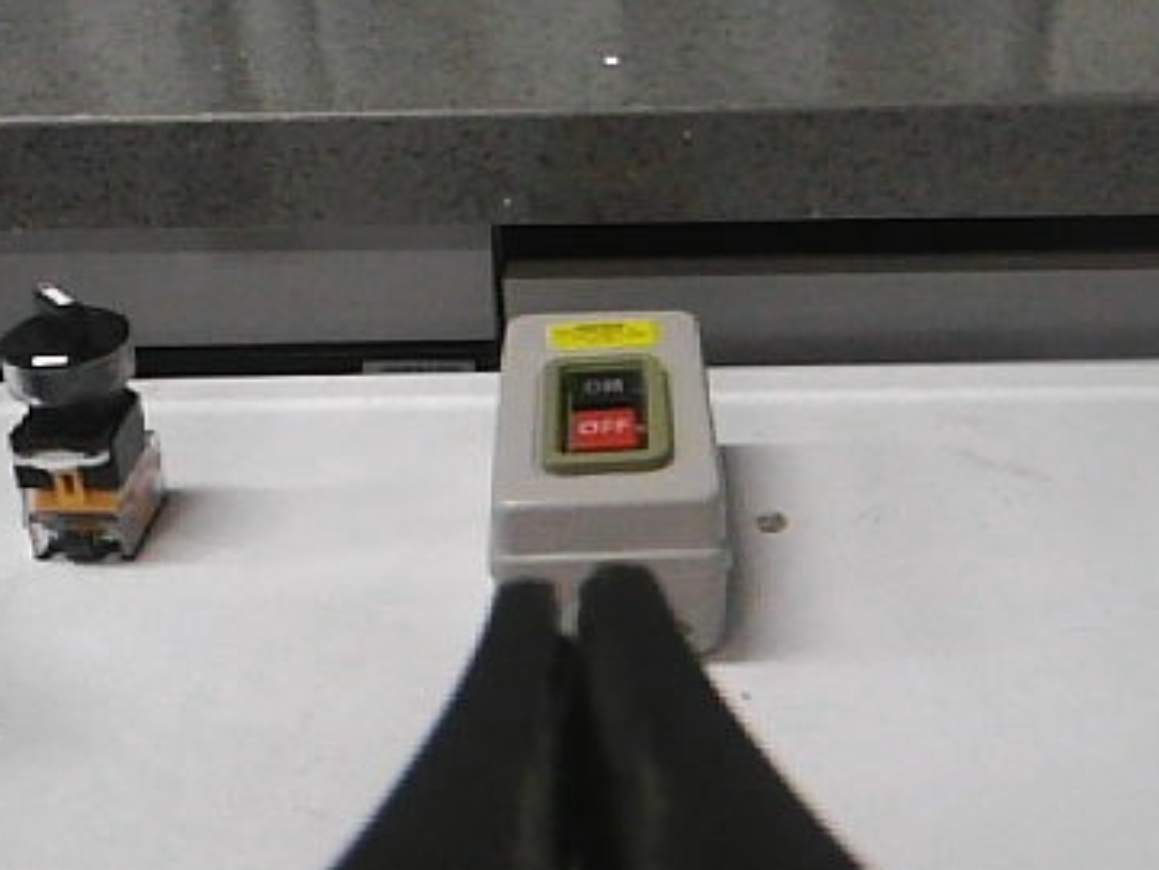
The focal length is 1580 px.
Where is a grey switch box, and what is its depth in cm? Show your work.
Location: (605, 438)
Edge pixels: (492, 481), (720, 481)
Span in the image = 720 − 492 = 228 px
True span ≈ 5.6 cm
Distance from the camera = focal length × true span / span in the image = 1580 × 5.6 / 228 = 38.8 cm
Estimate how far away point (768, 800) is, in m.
0.08
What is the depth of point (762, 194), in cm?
49.8
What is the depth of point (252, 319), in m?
0.54
